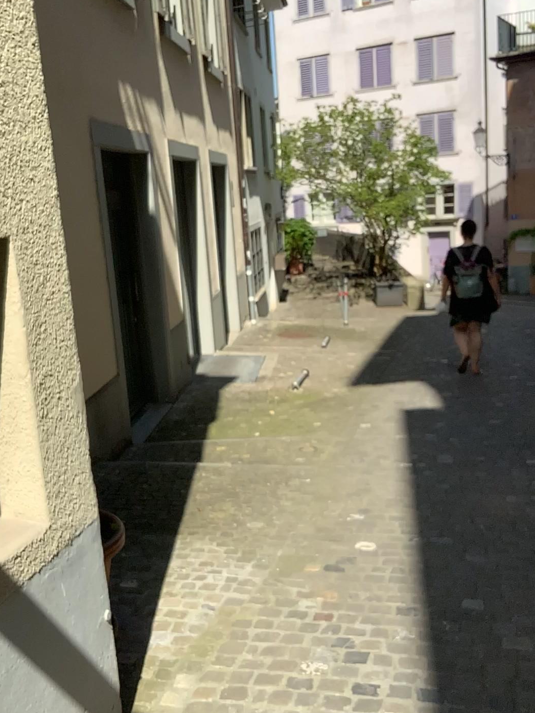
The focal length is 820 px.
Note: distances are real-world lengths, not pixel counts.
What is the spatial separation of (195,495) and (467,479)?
1.65 meters

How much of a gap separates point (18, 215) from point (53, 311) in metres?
0.28

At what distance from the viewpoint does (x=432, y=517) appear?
4336 millimetres

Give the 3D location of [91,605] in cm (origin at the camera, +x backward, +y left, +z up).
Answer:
(-235, 50, -71)

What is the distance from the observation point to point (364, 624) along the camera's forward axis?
3.16m

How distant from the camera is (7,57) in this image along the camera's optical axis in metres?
1.97

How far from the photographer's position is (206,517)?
4.53 m

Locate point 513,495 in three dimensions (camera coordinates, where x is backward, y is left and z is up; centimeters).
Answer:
(-462, -138, -78)

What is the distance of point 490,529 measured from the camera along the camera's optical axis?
4.11m

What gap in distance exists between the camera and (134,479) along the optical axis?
495cm

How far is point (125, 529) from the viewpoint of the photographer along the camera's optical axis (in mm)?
4125

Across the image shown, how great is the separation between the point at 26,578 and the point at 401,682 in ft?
4.48

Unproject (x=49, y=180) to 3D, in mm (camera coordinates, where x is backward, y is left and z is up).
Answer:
(-2121, 564, 455)

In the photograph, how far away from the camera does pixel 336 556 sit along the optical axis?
388cm

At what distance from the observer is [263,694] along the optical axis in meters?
2.70
